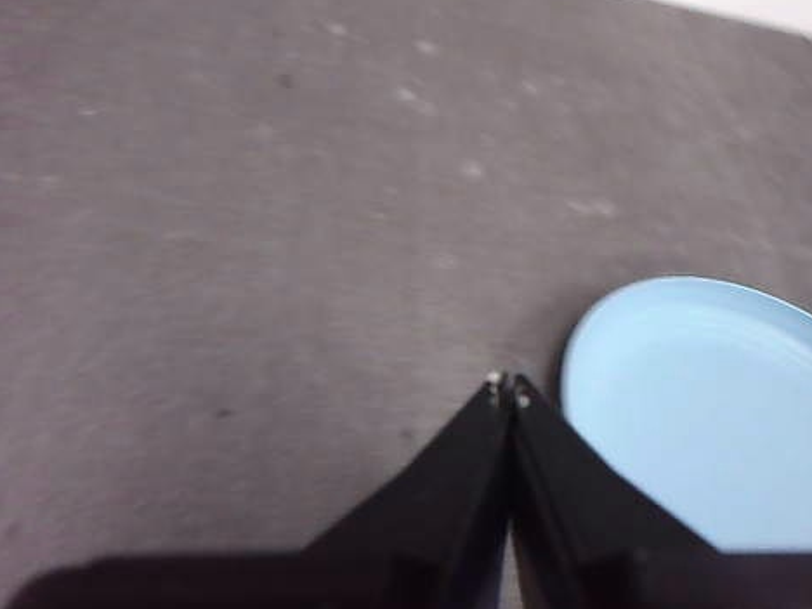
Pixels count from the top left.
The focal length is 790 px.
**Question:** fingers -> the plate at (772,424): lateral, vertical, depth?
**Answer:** right 13.1 cm, then down 15.0 cm, then forward 22.0 cm

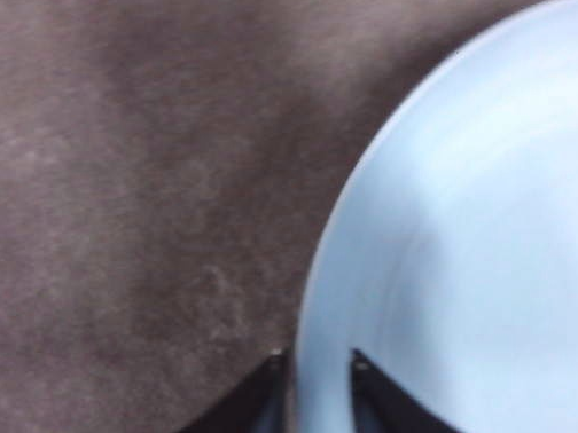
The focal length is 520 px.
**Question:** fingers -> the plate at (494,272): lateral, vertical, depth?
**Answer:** right 5.4 cm, then up 1.3 cm, then forward 3.5 cm

